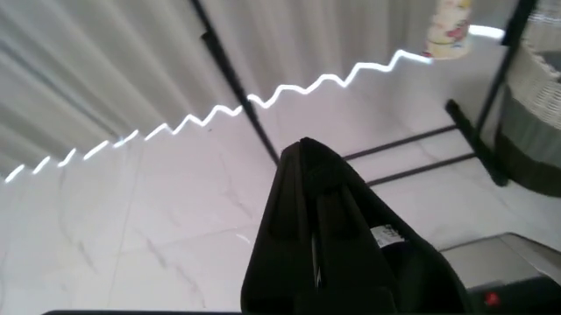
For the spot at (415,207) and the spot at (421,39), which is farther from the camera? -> spot at (421,39)
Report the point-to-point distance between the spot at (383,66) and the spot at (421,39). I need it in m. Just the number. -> 0.20
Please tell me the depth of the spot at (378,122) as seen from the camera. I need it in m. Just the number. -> 1.24
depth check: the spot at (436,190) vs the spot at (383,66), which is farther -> spot at (383,66)
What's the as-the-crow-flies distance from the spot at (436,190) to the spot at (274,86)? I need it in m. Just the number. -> 0.89
